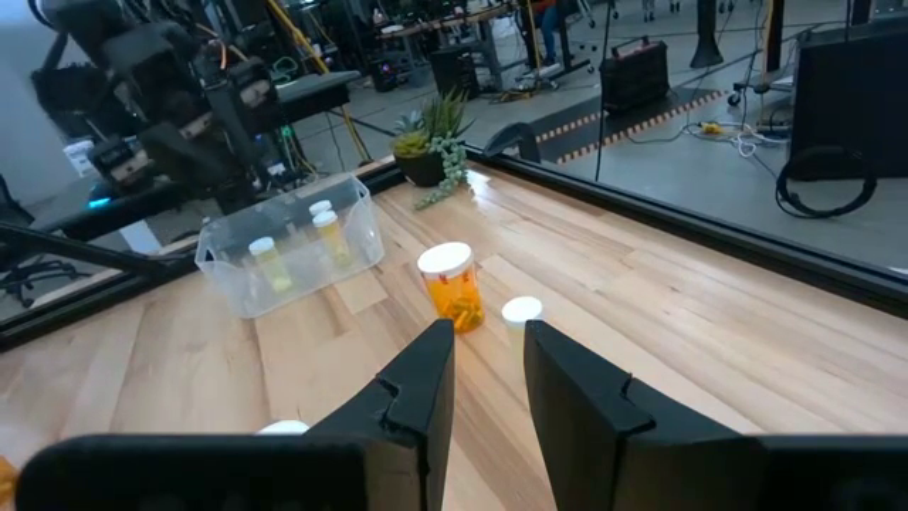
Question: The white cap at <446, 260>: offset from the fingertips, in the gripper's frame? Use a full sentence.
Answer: Shift 1.6 centimeters to the left, 7.7 centimeters down and 25.6 centimeters forward.

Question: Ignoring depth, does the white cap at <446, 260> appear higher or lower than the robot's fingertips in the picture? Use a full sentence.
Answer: In the picture, the white cap at <446, 260> appears higher than the robot's fingertips.

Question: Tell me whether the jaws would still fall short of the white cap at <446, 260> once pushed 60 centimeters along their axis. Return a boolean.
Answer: false

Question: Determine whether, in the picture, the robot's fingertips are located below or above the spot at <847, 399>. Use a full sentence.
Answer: In the picture, the robot's fingertips are above the spot at <847, 399>.

